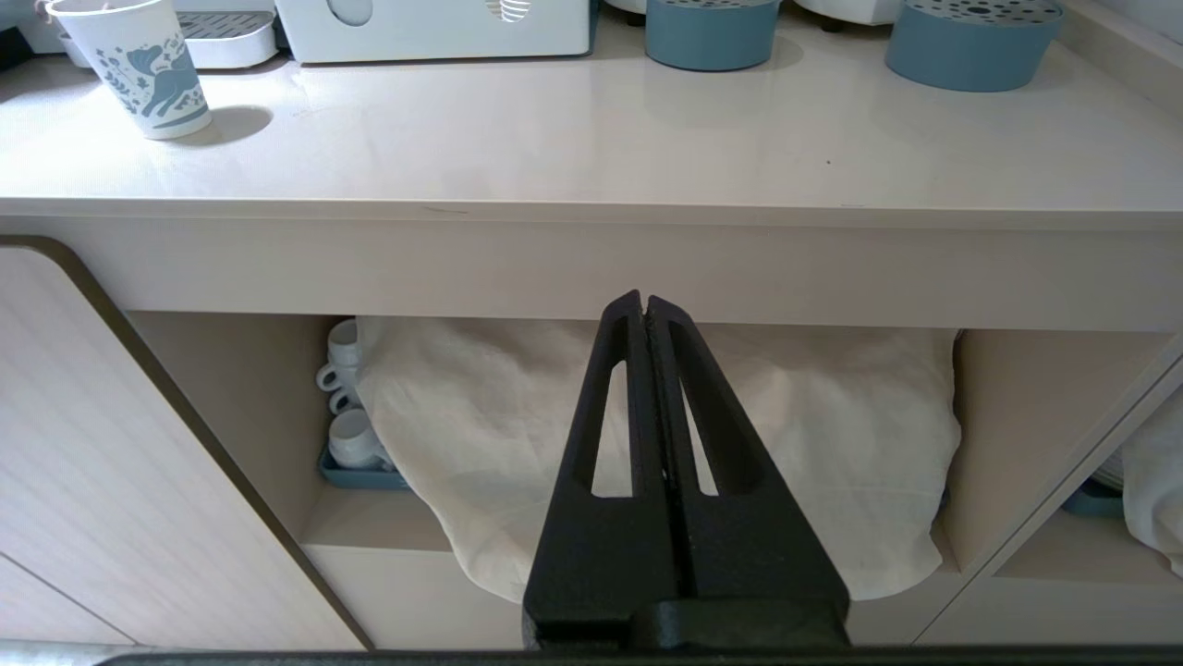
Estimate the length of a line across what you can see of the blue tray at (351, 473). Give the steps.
Actual size ≈ 11.0 cm
Edges: (318, 462), (399, 490)
Apparent size = sqrt((399 - 318)^2 + (490 - 462)^2) = 86 px
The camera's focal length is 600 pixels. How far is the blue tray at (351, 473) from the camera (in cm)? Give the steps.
Depth = focal length * actual size / apparent size = 600 * 11.0 / 86 = 76.7 cm
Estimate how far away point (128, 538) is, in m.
0.722
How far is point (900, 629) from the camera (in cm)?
80.1
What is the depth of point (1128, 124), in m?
0.439
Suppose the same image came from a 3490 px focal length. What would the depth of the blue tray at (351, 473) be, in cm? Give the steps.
Depth = focal length * actual size / apparent size = 3490 * 11.0 / 86 = 446.4 cm
